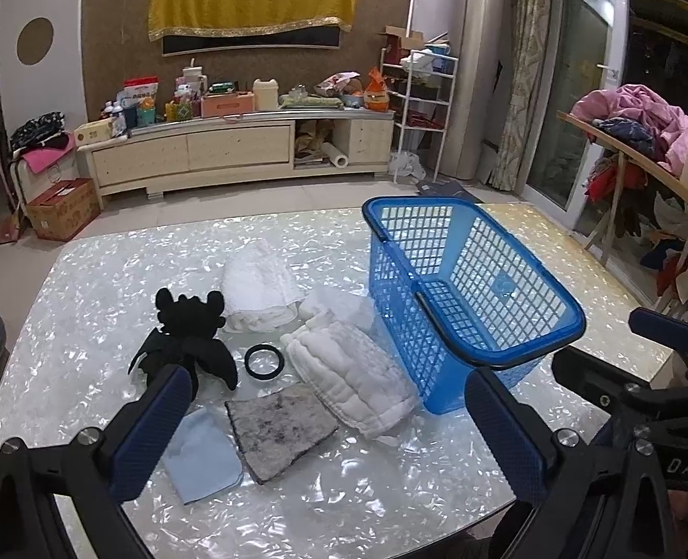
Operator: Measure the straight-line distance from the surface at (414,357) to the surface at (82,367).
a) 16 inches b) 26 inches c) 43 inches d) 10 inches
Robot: a
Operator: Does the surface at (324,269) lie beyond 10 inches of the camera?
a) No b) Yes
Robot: b
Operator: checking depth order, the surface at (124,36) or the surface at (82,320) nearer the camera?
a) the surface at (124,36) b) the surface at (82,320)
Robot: b
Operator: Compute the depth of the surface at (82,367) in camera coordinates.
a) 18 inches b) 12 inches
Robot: b
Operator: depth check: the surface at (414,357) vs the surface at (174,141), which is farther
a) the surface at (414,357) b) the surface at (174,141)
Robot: b
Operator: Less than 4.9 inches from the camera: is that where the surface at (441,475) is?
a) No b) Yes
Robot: a
